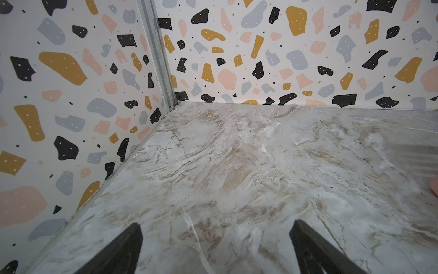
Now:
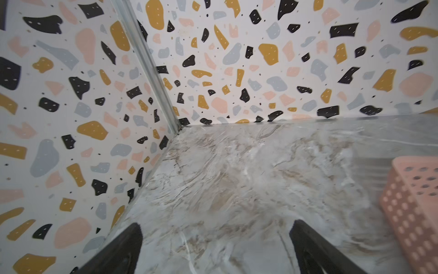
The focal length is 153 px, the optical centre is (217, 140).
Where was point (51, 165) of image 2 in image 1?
out of view
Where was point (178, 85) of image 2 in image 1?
[181, 47]
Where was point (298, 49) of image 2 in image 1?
[329, 19]
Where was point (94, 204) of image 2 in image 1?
[56, 171]
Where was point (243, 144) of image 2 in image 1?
[256, 122]
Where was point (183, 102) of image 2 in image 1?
[184, 70]
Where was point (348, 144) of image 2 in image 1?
[374, 130]
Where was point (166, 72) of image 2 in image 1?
[170, 27]
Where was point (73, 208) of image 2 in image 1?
[19, 170]
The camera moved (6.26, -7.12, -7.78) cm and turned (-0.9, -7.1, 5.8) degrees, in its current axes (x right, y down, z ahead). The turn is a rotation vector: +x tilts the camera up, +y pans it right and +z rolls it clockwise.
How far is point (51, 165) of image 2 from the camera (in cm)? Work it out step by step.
In image 1: out of view, so can't triangulate
Depth by eye ≈ 28.9 cm
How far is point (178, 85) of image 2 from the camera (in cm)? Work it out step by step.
In image 1: (181, 47)
Lens distortion: small, but non-square pixels can throw off triangulation
Depth by eye ≈ 52.5 cm
